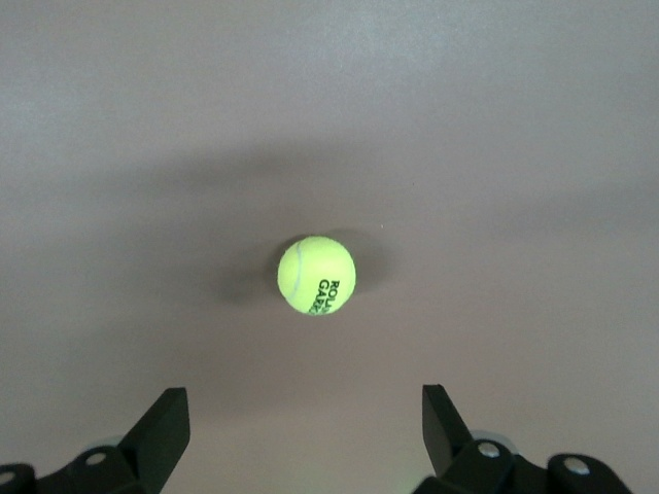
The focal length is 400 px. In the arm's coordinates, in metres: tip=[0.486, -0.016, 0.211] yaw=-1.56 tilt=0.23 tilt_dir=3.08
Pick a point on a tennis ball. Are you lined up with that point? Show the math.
Tennis ball: pixel (316, 275)
Spot straight below the gripper: (319, 248)
Offset right in the picture ≈ -0.002 m
Offset up in the picture ≈ -0.018 m
Picture right, in the arm's axes = (cos(yaw), sin(yaw)) = (cos(-1.56), sin(-1.56)) = (0.011, -1.000)
Picture up, in the arm's axes = (-sin(yaw), cos(yaw)) = (1.000, 0.011)
Move = offset right · picture right + offset up · picture up = -0.002 · (0.011, -1.000) + (-0.018) · (1.000, 0.011) = (-0.018, 0.002) m
Goal = tip + move = (0.486, -0.016) + (-0.018, 0.002) = (0.468, -0.014) m
Distance to move = √((-0.018)² + 0.002²) = 0.018 m
Lined up (within 0.02 m)? 0.018 < 0.02, so yes
